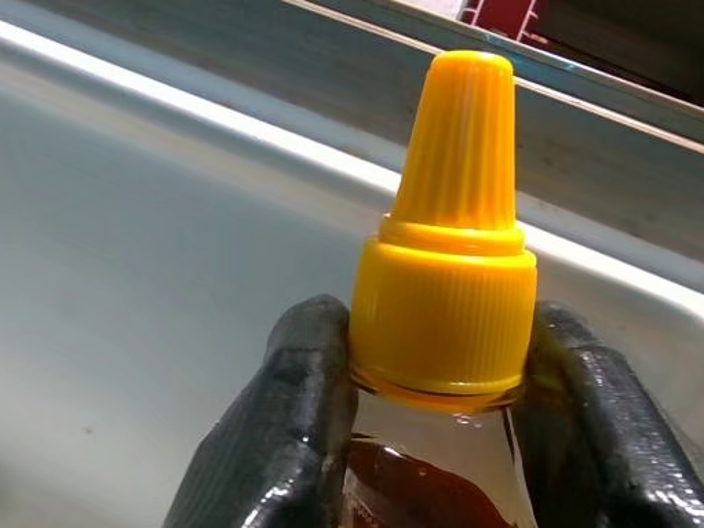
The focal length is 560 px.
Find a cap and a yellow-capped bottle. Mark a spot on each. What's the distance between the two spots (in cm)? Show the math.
Cap: at (447, 273), depth ≈ 7.2 cm
Yellow-capped bottle: at (437, 524), depth ≈ 8.7 cm
Offset across the image ≈ 3.9 cm
Depth offset = 8.7 - 7.2 = 1.5 cm
Total distance = √(offset across the image² + depth offset²) = √(3.9² + 1.5²) = 4.2 cm
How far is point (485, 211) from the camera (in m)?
0.073
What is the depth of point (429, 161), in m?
0.073
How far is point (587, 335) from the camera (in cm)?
8.0
